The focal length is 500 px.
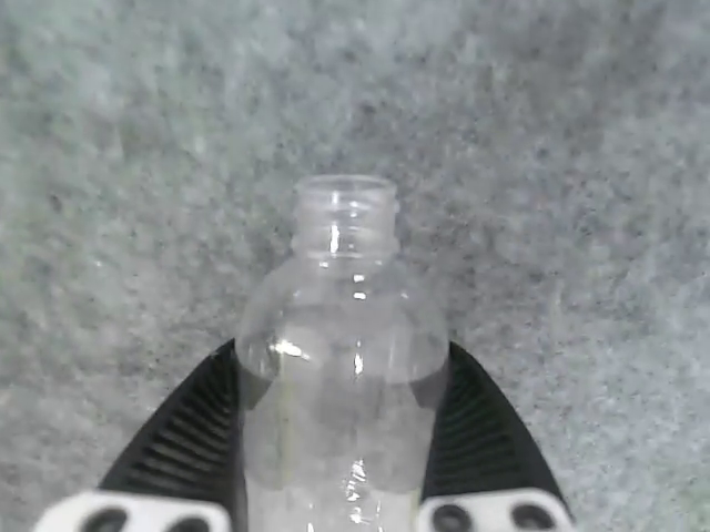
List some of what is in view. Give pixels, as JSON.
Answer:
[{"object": "clear bottle", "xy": [338, 367]}]

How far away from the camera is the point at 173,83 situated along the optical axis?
0.101m

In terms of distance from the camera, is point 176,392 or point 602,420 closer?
point 176,392

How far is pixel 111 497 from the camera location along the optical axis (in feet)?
0.247

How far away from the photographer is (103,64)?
3.88 inches

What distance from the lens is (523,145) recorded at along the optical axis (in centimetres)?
11.0

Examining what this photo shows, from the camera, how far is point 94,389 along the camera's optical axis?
0.403 feet

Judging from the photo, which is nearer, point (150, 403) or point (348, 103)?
point (348, 103)

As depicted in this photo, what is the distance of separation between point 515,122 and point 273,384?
79 mm

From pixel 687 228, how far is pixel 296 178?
0.094 metres

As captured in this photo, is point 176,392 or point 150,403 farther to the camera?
point 150,403

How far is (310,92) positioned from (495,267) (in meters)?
0.058

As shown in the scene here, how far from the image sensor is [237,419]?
0.099 meters

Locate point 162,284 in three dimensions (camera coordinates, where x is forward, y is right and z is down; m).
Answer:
(0.114, -0.046, 0.004)

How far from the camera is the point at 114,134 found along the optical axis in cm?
10.3

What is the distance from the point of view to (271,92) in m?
0.102

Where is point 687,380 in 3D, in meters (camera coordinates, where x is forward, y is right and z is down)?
(0.135, 0.087, 0.031)
